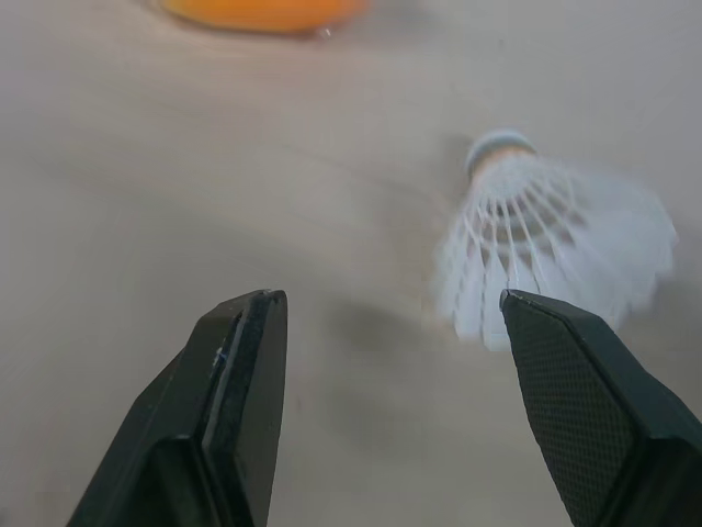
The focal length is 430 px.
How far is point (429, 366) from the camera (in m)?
0.119
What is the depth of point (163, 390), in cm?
6.2
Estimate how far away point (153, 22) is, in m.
0.194
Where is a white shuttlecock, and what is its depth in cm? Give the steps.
Position in the image: (544, 227)
Edges: (455, 221), (647, 302)
Apparent span = sqrt((647 - 455)^2 + (302 - 221)^2) = 208 px
Real span ≈ 7.1 cm
Distance from the camera = focal length * real span / apparent span = 430 * 7.1 / 208 = 14.7 cm
